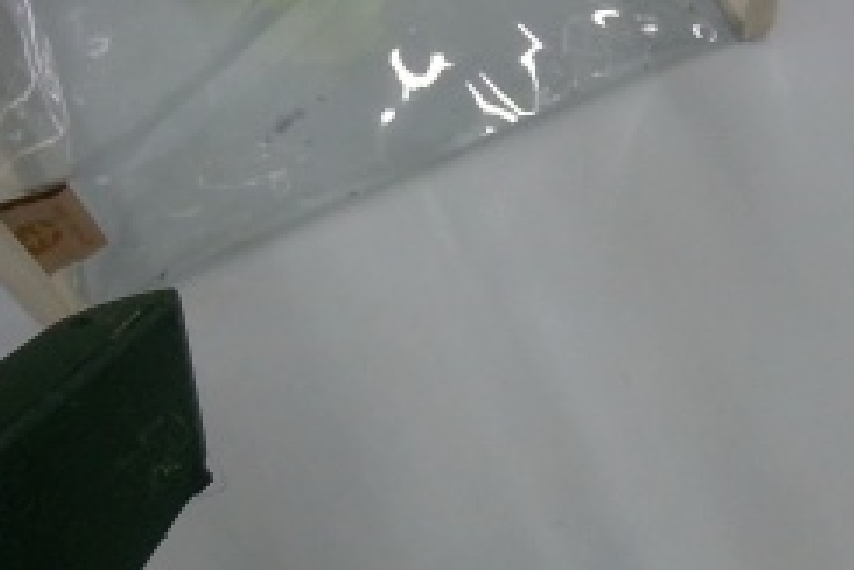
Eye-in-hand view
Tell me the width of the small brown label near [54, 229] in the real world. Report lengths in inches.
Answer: 0.7 inches.
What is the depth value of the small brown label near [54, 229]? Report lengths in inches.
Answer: 7.6 inches.
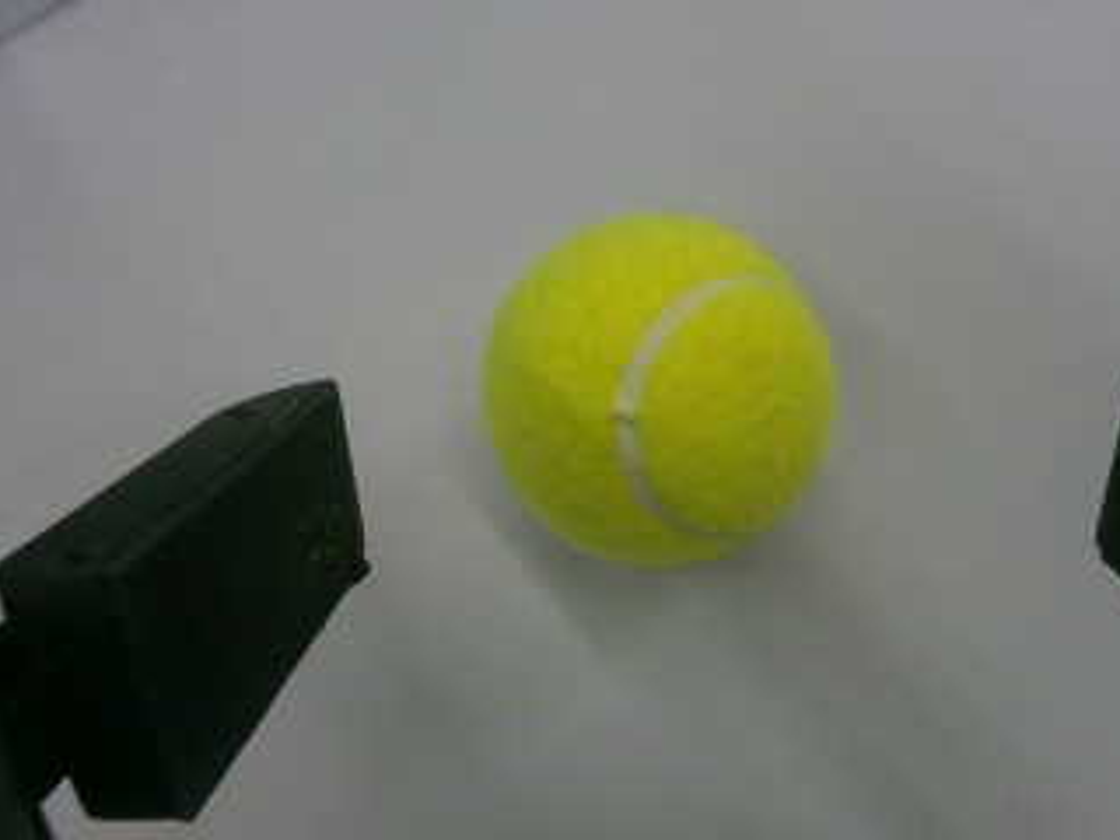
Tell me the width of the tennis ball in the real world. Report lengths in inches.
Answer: 2.3 inches.
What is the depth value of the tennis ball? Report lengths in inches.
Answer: 4.6 inches.
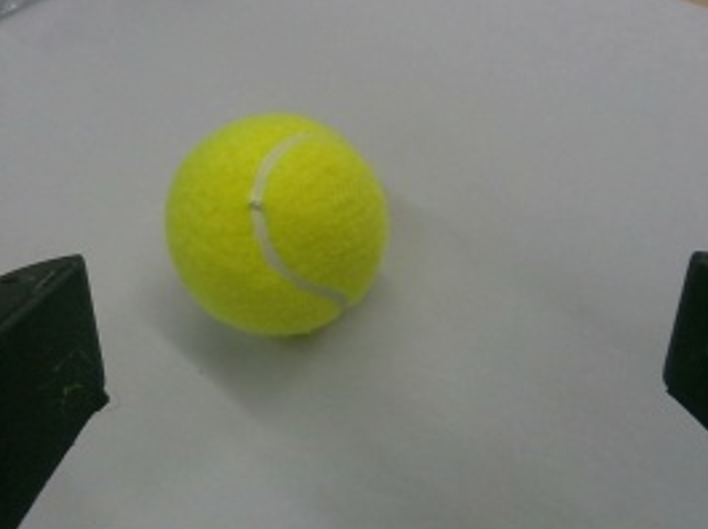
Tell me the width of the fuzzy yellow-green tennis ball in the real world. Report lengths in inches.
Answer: 2.4 inches.
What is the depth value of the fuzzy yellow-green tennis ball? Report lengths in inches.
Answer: 5.8 inches.
